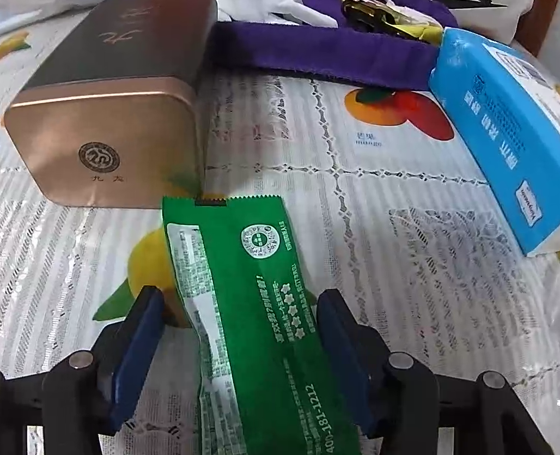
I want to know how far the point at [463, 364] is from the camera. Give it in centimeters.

Looks like 11.9 cm.

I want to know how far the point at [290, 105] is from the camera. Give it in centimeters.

Looks like 19.8 cm.

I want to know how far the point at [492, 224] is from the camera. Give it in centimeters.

Looks like 16.5 cm.

